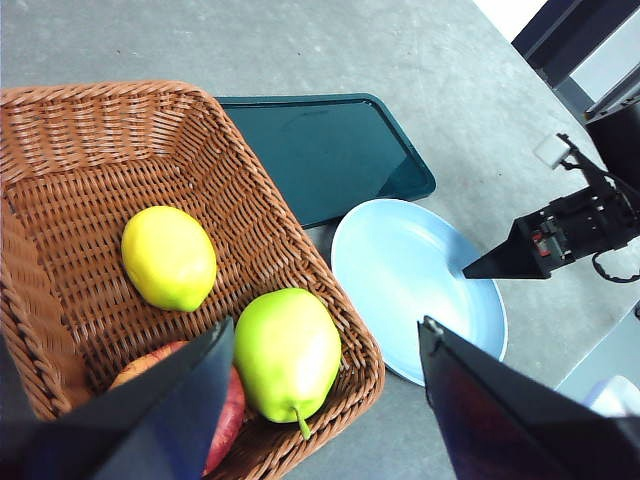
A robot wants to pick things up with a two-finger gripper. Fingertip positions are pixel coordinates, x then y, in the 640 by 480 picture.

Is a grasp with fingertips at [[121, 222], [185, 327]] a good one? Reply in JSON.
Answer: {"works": true}

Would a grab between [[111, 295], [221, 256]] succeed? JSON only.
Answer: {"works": true}

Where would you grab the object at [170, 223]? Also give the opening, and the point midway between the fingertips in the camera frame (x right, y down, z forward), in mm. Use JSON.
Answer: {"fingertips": [[122, 221], [216, 306]], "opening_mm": 88, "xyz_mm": [-110, 16, 318]}

